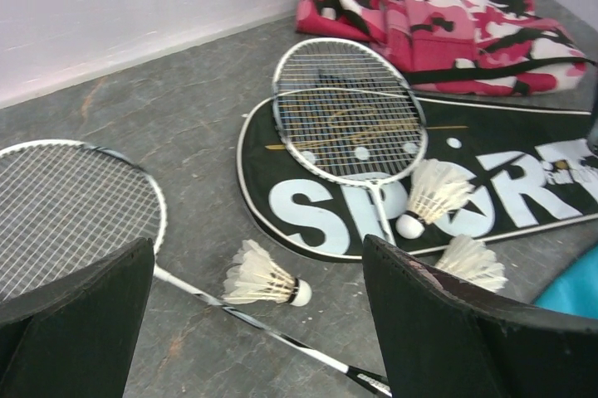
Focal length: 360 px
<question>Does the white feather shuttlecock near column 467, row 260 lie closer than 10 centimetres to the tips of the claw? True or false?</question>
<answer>False</answer>
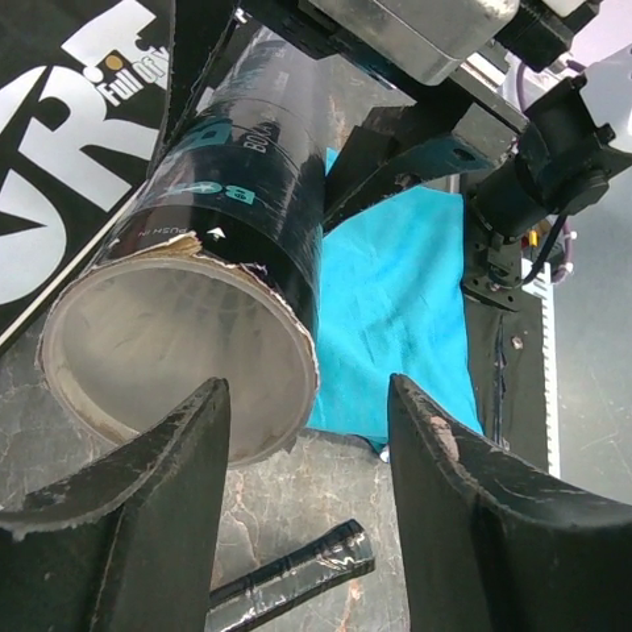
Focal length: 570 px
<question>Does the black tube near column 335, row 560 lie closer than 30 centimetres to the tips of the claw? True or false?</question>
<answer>True</answer>
